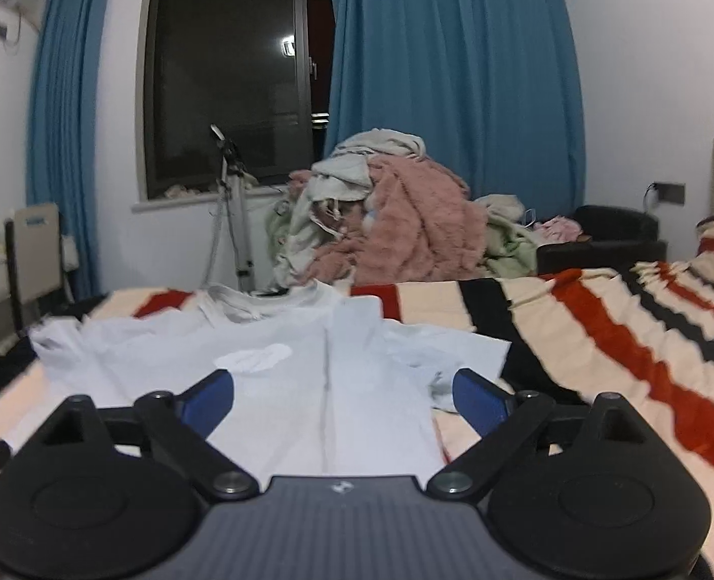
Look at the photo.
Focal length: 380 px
Checking: how far is the spot at pixel (327, 463) from my camera right now? In feet, please. Number only. 1.0
Between the spot at pixel (504, 340) and the spot at pixel (604, 197), what's closest to the camera? spot at pixel (504, 340)
Depth estimate for the spot at pixel (205, 465), please. In feet, please. Number only. 0.2
Tell me how far into the scene the spot at pixel (231, 95) sits, measured from the camera. In feet, please. Number only. 5.5
